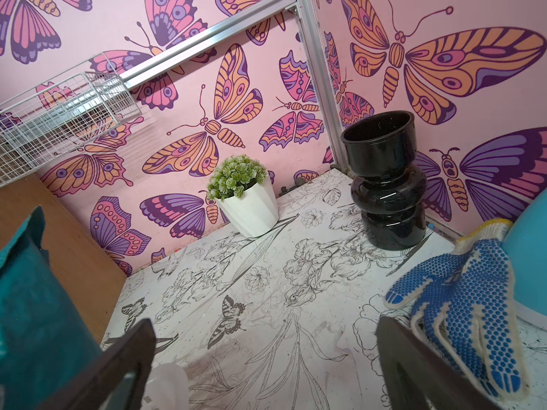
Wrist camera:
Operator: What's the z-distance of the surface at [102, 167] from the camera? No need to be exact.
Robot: It's roughly 55 cm from the lens.
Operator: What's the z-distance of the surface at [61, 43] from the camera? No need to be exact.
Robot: It's roughly 46 cm from the lens.
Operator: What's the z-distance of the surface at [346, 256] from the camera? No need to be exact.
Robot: It's roughly 40 cm from the lens.
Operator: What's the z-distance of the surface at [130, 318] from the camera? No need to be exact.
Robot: It's roughly 50 cm from the lens.
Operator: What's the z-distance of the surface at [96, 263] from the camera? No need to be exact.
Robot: It's roughly 55 cm from the lens.
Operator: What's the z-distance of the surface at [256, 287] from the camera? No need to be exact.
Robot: It's roughly 43 cm from the lens.
